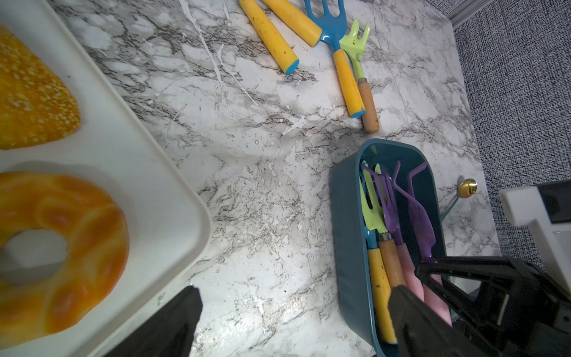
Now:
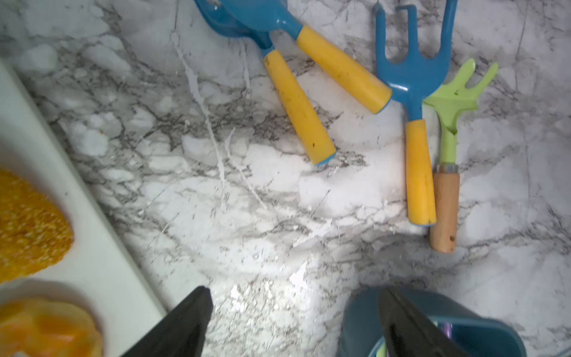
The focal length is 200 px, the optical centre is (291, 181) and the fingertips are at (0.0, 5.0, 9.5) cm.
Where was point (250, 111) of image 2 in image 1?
[233, 34]
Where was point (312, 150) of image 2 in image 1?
[284, 57]
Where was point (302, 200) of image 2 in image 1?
[281, 101]
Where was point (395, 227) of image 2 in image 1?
[344, 123]
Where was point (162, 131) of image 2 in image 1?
[162, 37]
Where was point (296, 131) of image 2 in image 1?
[269, 48]
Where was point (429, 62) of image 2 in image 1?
[336, 19]
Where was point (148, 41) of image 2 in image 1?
out of view
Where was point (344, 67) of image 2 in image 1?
[292, 10]
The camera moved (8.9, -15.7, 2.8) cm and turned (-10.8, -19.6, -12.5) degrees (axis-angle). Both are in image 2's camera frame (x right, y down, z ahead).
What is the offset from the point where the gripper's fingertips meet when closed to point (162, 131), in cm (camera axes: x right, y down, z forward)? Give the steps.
In image 1: (162, 37)
Lens distortion: small
With the camera's turn undone = (162, 37) rotated by (10.8, 19.6, 12.5) degrees = (268, -24)
Disparity in y = -24 - 131 = -155 px
Pixels from centre = -24 - 181 = -205 px
Depth = (focal length × move down - pixels from centre × move ahead) / disparity = (200 × (-15.7) - (-205) × 2.8) / (-155) = (-3140 - (-574)) / (-155) = -2566 / (-155) = 16.6 cm
Right of the camera ≈ -10.8 cm
Down from the camera ≈ -4.0 cm
From the fingertips = (right, down, depth) - fingertips = (-10.8, -4.0, 16.6) - (0.0, 5.0, 9.5) = (-10.8, -9.0, 7.1) cm
Would closing now pinch that exact spot? no
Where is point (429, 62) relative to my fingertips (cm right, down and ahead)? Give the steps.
In image 1: (336, 19)
Lens distortion: small, but non-square pixels can throw off triangulation
Depth by eye ≈ 19.6 cm
Right of the camera ≈ 13.6 cm
Down from the camera ≈ -11.0 cm
From the fingertips = (right, down, depth) - fingertips = (13.6, -11.0, 19.6) - (0.0, 5.0, 9.5) = (13.6, -16.0, 10.1) cm
Would closing now pinch that exact spot? no
